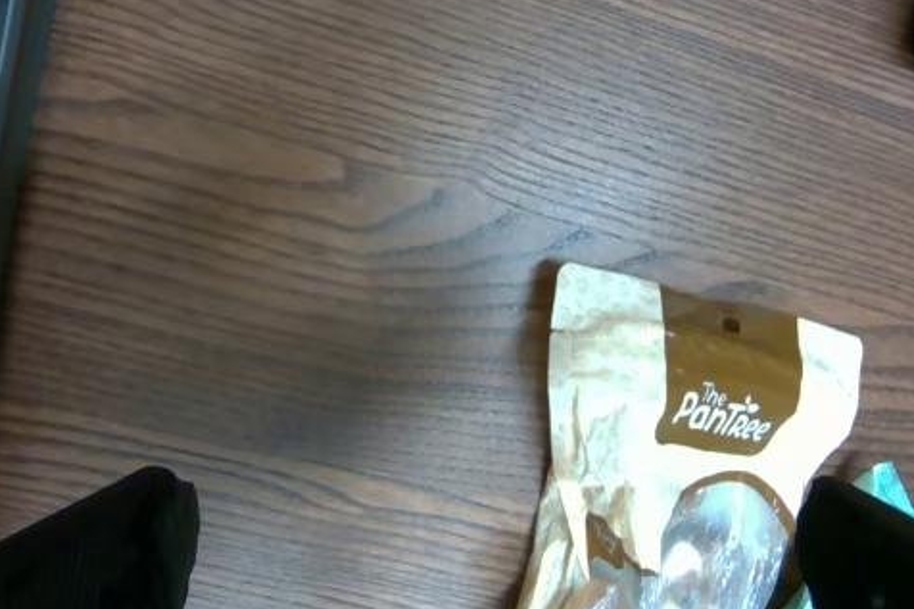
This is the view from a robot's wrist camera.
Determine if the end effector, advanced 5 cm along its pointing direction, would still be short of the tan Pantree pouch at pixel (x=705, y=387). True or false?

True

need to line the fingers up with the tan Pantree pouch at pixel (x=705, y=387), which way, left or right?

right

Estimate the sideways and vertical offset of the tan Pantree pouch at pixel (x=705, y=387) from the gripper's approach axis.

8.2 cm right, 6.5 cm down

